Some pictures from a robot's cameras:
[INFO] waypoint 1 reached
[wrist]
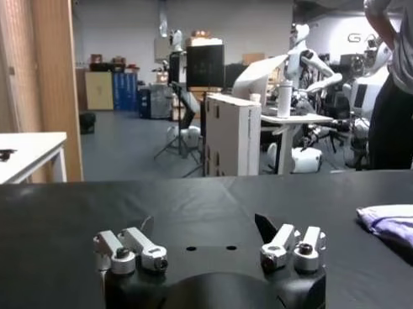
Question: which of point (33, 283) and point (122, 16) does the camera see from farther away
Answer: point (122, 16)

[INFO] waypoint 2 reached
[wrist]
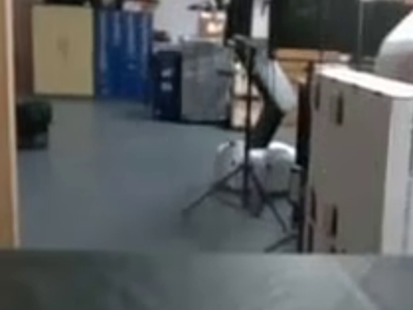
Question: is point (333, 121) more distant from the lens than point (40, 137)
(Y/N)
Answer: N

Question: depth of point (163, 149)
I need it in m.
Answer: about 5.30 m

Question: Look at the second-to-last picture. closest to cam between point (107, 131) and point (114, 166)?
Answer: point (114, 166)

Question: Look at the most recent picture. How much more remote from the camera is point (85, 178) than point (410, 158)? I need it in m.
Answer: about 2.99 m

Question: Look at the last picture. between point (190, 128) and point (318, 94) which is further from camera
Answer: point (190, 128)

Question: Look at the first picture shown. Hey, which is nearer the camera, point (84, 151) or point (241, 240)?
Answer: point (241, 240)

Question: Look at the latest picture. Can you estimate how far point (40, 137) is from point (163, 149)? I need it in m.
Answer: about 1.00 m

